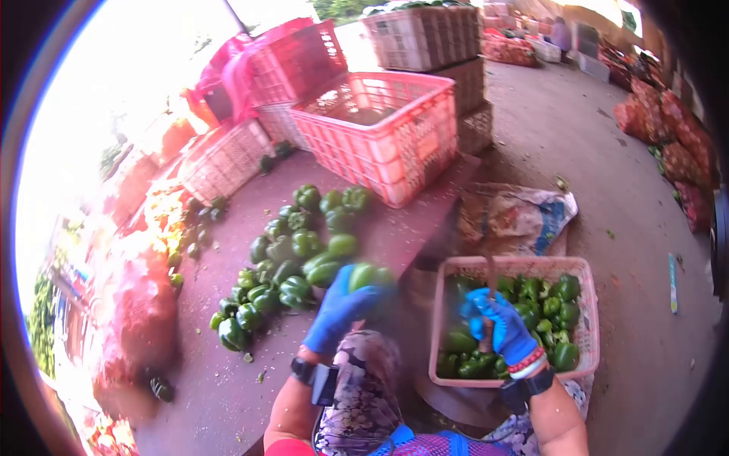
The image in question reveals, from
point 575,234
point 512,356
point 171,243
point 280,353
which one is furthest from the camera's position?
point 171,243

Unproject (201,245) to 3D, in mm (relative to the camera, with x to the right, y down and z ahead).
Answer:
(-797, 9, 885)

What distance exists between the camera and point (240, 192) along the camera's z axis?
1.02 metres

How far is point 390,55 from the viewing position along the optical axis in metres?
0.76

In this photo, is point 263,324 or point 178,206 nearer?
point 263,324

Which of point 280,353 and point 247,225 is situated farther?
point 247,225

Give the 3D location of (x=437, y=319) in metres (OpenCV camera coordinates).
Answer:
(0.172, 0.200, 0.581)

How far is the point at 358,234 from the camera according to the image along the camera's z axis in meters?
0.69

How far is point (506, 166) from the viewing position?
1159 mm

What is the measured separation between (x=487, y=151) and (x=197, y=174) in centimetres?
161.2

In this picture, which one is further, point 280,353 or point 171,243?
point 171,243

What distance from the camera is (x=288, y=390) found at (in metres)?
0.30

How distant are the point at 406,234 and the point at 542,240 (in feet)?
2.33

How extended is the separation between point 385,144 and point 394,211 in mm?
230

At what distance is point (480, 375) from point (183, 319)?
110.5cm

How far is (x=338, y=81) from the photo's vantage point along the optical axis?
803 mm

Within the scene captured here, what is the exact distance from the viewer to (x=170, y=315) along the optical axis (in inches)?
25.27

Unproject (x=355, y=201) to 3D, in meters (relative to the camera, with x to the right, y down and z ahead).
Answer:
(-0.049, -0.123, 0.675)

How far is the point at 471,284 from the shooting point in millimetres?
673

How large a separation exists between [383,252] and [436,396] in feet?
1.74

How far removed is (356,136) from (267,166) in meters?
0.69

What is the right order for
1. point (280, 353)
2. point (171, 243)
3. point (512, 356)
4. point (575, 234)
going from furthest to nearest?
1. point (171, 243)
2. point (575, 234)
3. point (280, 353)
4. point (512, 356)

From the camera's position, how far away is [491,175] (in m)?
1.17
